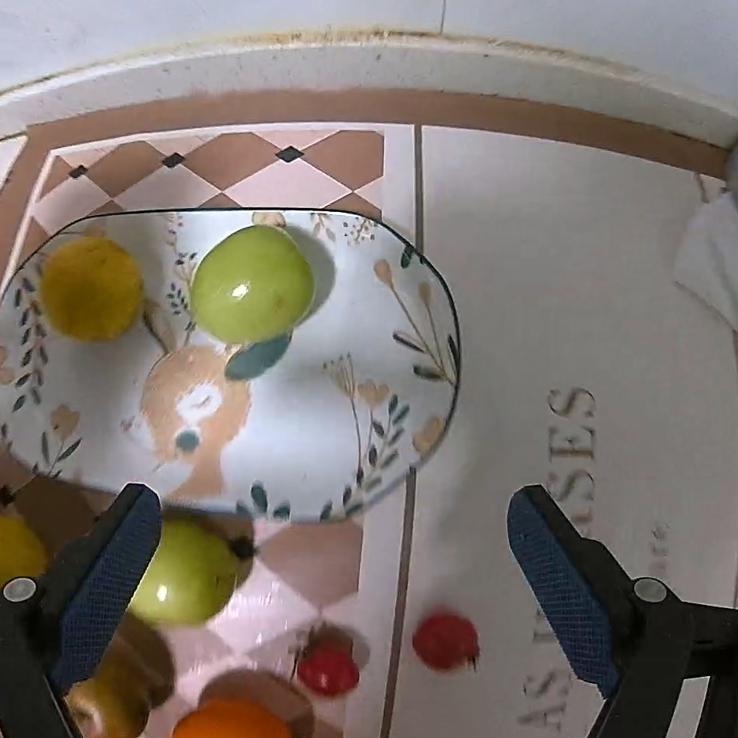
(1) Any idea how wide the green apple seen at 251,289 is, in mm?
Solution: 59 millimetres or so.
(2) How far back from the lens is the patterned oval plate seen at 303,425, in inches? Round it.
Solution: The camera is 9 inches from the patterned oval plate seen at 303,425.
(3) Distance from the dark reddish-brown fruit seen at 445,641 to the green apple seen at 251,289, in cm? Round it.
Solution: It's about 19 centimetres.
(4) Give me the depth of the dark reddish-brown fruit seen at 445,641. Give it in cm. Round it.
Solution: 19 centimetres, roughly.
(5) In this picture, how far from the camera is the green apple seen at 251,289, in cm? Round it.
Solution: About 21 centimetres.
